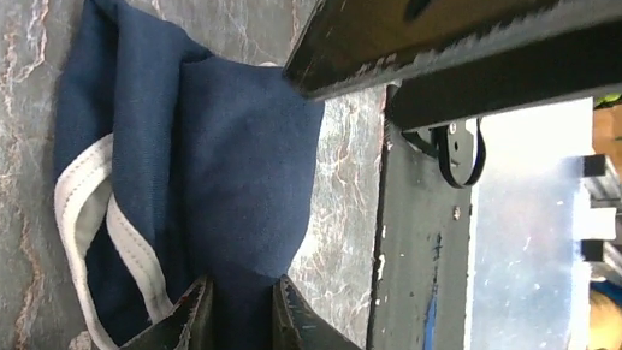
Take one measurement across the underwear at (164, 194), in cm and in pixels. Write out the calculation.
Actual size ≈ 7.2 cm
Endpoints: (53, 171), (307, 225)
Size in the image = √((307 - 53)² + (225 - 171)²) = 260 px
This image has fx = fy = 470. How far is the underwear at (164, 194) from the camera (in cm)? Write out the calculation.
Depth = focal length · actual size / size in the image = 470 · 7.2 / 260 = 13.0 cm
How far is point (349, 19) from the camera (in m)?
0.11
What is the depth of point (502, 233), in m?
0.38
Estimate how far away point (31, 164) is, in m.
0.12
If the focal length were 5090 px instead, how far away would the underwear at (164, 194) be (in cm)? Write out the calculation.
Depth = focal length · actual size / size in the image = 5090 · 7.2 / 260 = 141.0 cm
